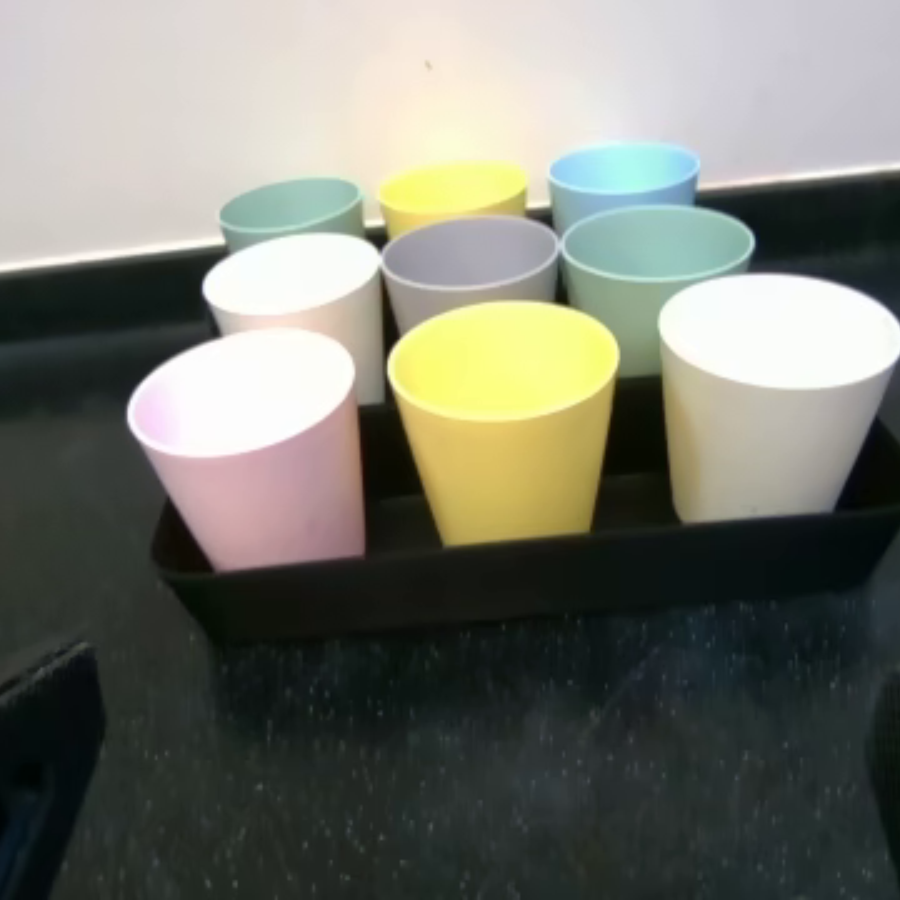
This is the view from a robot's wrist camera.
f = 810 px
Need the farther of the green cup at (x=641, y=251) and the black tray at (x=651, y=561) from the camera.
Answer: the green cup
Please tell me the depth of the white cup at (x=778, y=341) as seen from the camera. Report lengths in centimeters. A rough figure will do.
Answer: 28 centimeters
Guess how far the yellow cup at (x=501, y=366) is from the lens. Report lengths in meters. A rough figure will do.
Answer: 0.30 meters
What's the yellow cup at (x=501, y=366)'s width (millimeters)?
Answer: 63 millimeters
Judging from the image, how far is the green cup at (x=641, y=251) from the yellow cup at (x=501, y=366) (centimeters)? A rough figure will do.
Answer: 12 centimeters
